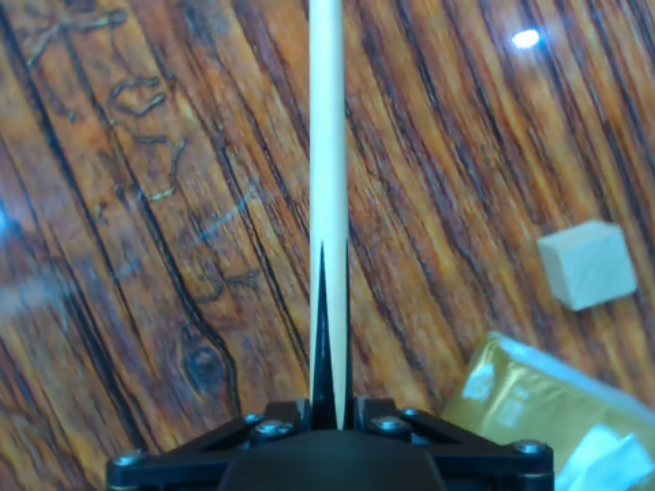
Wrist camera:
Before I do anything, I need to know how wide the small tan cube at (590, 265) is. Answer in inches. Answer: 1.6 in wide.
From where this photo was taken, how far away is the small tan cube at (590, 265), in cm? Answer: Somewhere near 28.1 cm.
